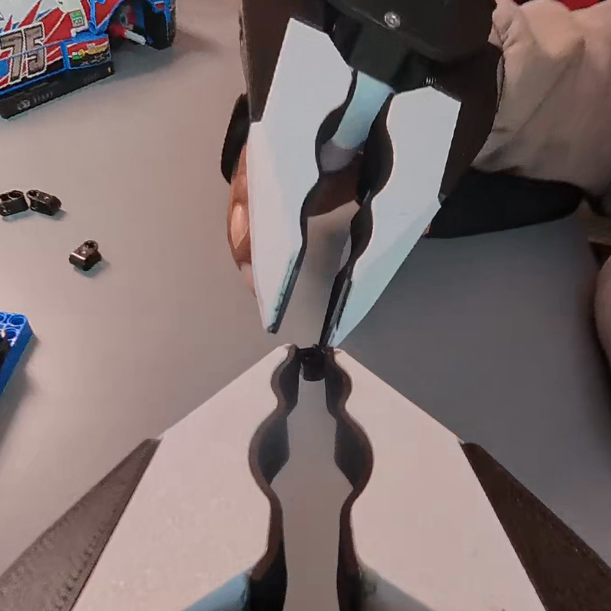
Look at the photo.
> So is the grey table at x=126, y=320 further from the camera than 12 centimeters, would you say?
yes
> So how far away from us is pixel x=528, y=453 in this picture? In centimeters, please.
The depth is 20.9 centimeters.
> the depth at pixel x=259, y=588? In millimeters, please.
Its depth is about 64 millimeters.
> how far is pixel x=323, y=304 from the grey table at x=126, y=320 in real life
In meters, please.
About 0.098 meters apart.
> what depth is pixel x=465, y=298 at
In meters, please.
Estimated at 0.279 meters.
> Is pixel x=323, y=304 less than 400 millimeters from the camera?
yes
